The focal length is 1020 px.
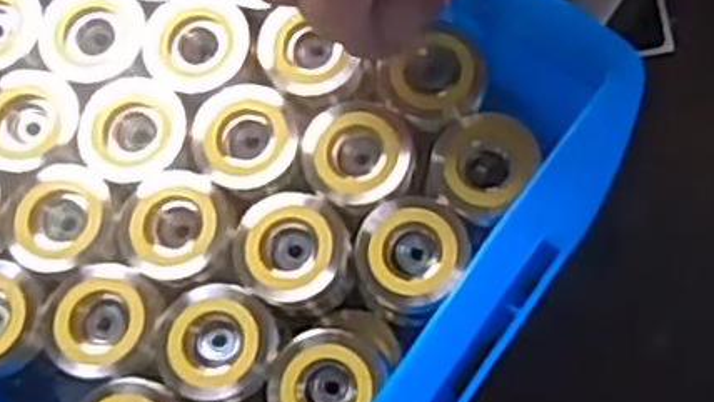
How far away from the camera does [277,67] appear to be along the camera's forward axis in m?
0.394

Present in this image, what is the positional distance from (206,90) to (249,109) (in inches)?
0.75

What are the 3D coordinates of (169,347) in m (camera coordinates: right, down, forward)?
(-0.064, 0.051, 0.369)

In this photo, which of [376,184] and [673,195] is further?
[673,195]

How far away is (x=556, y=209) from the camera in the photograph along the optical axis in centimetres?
33.4

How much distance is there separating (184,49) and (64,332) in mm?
115

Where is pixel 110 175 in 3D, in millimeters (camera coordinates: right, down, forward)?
(-90, -10, 396)

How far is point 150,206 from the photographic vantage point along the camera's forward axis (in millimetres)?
389

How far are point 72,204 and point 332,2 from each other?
0.140 metres

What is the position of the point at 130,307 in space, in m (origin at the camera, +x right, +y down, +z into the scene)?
(-0.080, 0.038, 0.382)

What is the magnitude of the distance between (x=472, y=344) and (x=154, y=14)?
0.183m

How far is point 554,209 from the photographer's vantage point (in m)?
0.334

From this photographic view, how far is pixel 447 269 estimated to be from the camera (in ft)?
1.178

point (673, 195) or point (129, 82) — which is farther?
point (673, 195)

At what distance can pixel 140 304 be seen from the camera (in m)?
0.382

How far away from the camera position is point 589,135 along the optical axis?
33.7cm

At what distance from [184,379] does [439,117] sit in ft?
0.428

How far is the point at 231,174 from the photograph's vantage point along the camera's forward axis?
389mm

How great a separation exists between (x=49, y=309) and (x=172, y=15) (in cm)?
11.8

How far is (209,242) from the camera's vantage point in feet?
1.257
